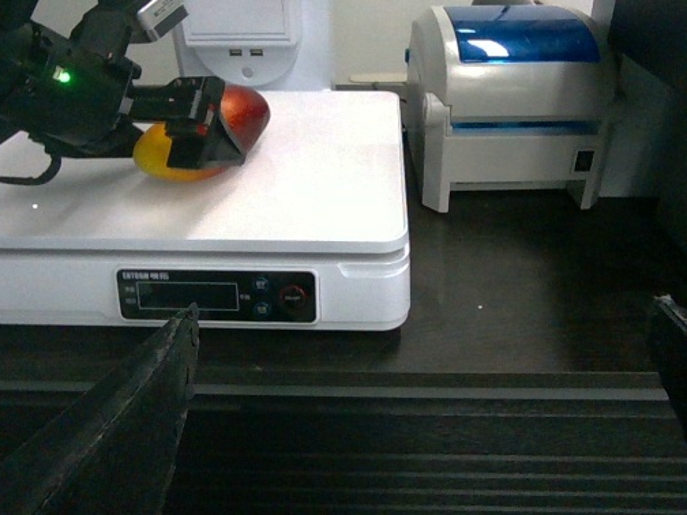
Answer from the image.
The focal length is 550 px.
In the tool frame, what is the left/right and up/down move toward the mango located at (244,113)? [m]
left by 0.108, down by 0.083
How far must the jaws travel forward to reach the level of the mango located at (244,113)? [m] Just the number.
0.320
